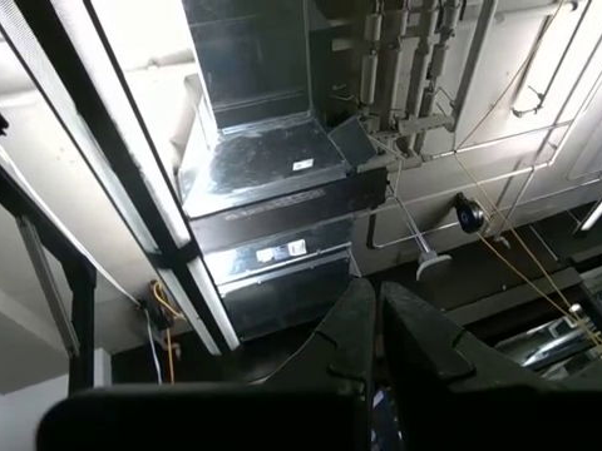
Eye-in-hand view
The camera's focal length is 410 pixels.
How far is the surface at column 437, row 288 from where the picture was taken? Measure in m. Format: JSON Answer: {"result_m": 4.34}
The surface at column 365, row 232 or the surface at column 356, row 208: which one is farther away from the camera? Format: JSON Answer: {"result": "surface at column 365, row 232"}
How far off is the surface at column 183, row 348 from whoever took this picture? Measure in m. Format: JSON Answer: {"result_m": 3.82}
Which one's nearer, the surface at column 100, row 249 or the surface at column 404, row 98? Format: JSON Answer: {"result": "surface at column 404, row 98"}
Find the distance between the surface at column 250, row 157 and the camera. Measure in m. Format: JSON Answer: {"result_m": 2.07}
